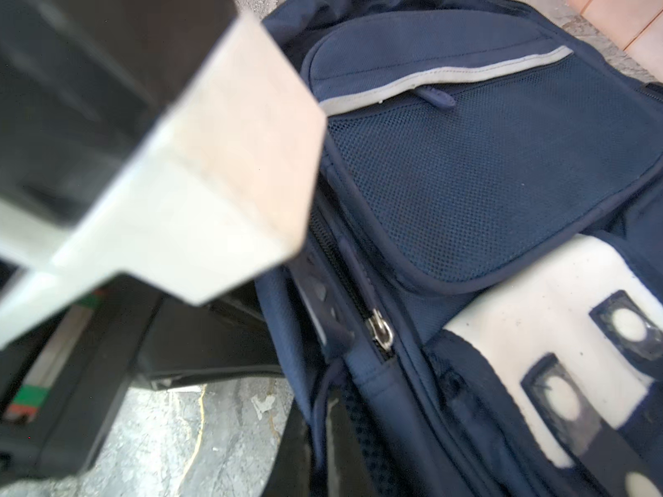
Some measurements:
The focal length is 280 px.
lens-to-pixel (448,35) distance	17 cm.
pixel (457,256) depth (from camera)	13 cm.
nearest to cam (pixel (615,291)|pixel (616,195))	Pixel (615,291).
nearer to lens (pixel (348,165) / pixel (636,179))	Pixel (348,165).
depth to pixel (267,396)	17 cm.
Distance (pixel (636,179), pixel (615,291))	8 cm.
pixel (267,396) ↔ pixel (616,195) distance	23 cm.
